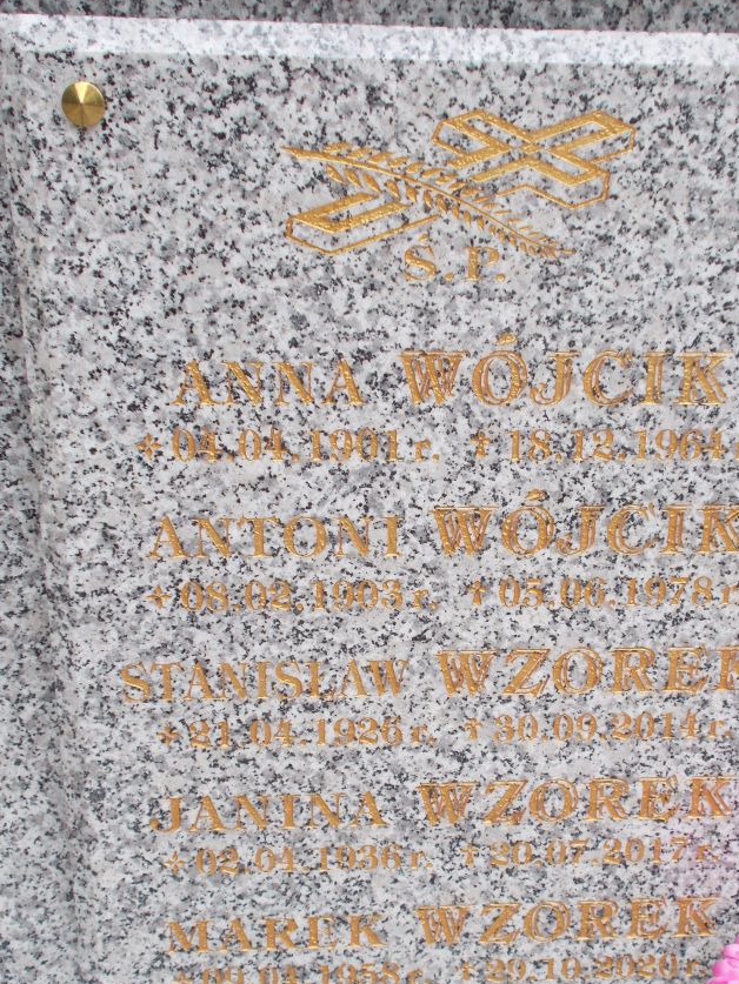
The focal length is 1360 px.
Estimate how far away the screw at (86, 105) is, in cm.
66.5
